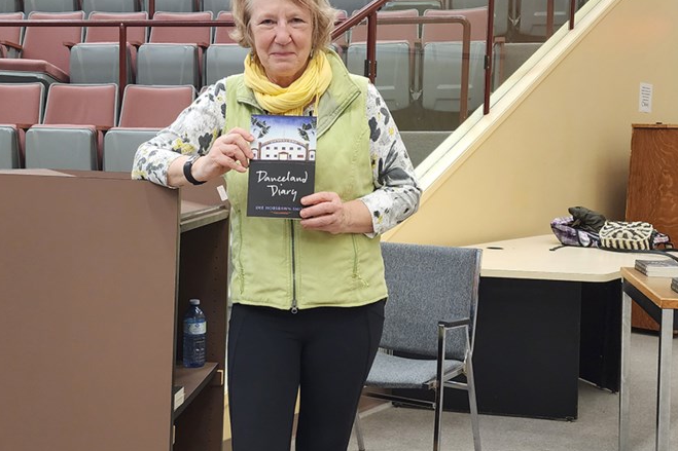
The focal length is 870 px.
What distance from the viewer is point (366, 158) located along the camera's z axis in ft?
5.30

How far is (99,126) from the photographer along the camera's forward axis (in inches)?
156

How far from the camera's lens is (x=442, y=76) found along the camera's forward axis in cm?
382

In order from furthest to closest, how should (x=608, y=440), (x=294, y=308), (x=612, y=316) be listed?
1. (x=612, y=316)
2. (x=608, y=440)
3. (x=294, y=308)

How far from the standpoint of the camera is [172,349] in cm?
153

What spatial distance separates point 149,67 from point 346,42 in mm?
1825

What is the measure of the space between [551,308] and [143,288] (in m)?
2.17

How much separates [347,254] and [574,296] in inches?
77.5

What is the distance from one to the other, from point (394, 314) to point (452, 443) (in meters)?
0.59

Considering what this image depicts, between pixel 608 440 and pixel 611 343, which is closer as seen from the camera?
pixel 608 440

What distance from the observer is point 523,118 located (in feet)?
13.8

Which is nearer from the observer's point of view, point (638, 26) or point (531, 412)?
point (531, 412)

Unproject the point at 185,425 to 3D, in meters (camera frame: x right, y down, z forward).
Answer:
(-0.36, 0.47, 1.99)

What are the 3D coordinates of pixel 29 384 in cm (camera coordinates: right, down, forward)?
(-57, 29, 156)

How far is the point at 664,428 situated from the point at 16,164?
117 inches

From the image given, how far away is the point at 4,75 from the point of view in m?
4.70

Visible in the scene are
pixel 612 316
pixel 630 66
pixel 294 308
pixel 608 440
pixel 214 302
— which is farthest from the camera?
pixel 630 66

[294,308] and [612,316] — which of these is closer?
[294,308]

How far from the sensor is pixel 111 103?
4.34 m

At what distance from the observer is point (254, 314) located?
1.57 meters

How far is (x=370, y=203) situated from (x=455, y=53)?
2.49m

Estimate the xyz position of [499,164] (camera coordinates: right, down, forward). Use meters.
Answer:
(0.74, -0.28, 4.03)

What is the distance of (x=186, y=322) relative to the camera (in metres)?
1.92
